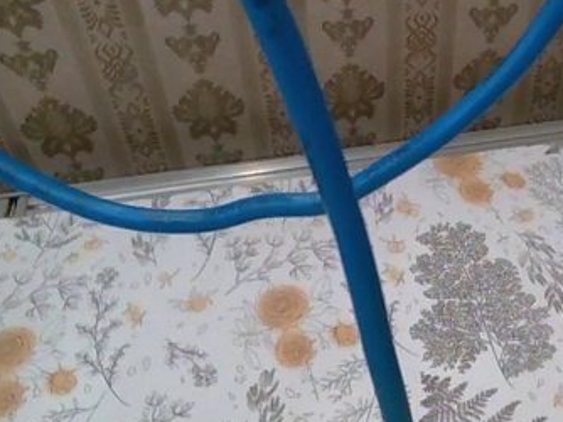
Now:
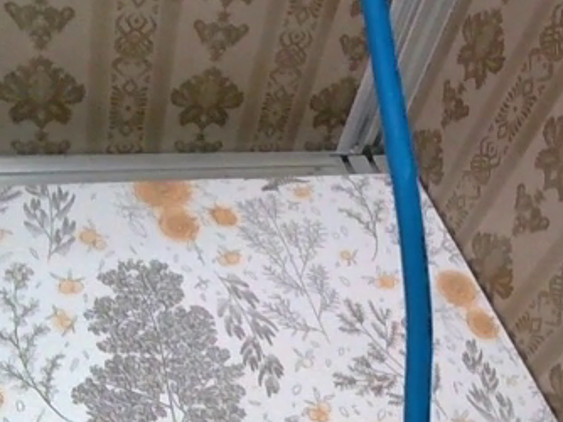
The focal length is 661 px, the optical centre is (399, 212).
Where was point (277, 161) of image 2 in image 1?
[553, 128]
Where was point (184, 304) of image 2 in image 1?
[490, 257]
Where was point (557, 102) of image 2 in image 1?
out of view
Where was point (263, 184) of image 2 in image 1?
[545, 149]
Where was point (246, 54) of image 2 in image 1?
[517, 32]
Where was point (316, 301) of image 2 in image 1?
out of view
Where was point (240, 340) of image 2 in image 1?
[543, 286]
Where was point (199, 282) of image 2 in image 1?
[500, 238]
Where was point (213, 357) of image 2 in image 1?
[520, 301]
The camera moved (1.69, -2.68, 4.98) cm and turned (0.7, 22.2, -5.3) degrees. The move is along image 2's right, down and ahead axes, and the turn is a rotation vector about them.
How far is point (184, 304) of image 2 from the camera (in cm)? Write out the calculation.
Same point in image 1: (490, 257)
Lens distortion: small
Without the rotation = (490, 257) rotated by (-0.7, -22.2, 5.3) degrees = (225, 263)
Disparity in x = 225 - 184 = 41 px
Pixels from centre = 225 - 399 = -174 px
Depth = (focal length × move right - pixels from centre × move ahead) / disparity = (661 × 1.69 - (-174) × 4.98) / 41 = (1117.09 - (-866.52)) / 41 = 1983.61 / 41 = 48.4 cm
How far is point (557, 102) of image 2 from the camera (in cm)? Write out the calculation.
Same point in image 1: out of view, so can't triangulate
Depth by eye ≈ 51.2 cm
